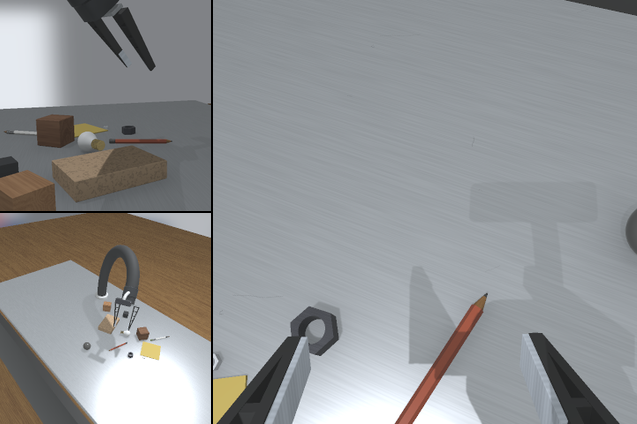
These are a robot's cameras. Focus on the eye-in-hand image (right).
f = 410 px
Q1. Vertical misalignment, gripper frame, to the pencil at x=442, y=363: how much and which way? Measure in mm. Format: JSON Positive means down.
A1. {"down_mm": 84}

Q2. How far to go forward till I'm level with the pencil at x=442, y=363? Measure in mm. Format: JSON
A2. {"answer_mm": 101}

Q3. do i go right to grab the pencil at x=442, y=363? Format: JSON
A3. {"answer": true}

